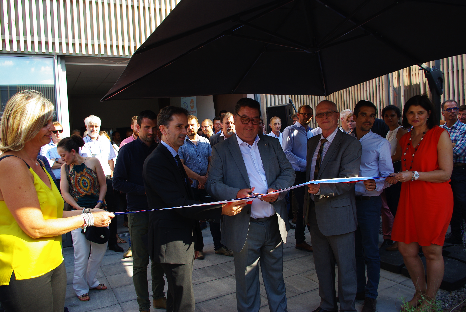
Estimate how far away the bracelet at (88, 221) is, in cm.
150.0
